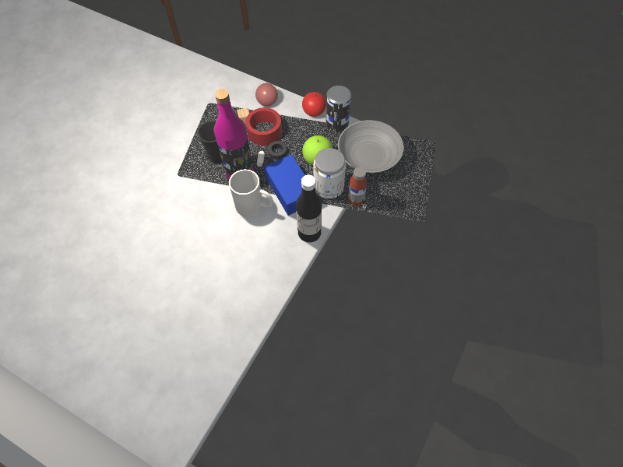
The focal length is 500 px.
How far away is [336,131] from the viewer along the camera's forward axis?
4.646 ft

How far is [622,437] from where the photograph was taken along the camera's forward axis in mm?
1740

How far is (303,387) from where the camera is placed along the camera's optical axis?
1.83m

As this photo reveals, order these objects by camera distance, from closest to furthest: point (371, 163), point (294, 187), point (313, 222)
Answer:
point (313, 222)
point (294, 187)
point (371, 163)

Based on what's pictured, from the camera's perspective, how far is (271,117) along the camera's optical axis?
142.1 centimetres

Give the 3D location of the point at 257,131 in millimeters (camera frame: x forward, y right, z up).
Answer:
(1366, -149, 282)

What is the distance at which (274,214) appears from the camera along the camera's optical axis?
4.250ft

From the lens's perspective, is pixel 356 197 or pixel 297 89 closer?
pixel 356 197

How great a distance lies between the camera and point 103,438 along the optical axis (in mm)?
970

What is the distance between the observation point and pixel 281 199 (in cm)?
127.8

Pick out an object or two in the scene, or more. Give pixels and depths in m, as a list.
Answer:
- bottle [308, 211]: 1.127 m
- bowl [371, 145]: 1.394 m

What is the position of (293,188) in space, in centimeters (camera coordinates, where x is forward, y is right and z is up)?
(126.7, -4.5, 11.4)

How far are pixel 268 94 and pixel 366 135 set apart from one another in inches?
11.98

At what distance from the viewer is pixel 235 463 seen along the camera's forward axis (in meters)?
1.71

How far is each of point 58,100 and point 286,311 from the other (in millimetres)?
1078

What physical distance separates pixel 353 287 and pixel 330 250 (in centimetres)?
19.3

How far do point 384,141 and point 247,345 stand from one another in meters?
0.68

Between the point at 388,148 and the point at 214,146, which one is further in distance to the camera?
the point at 388,148
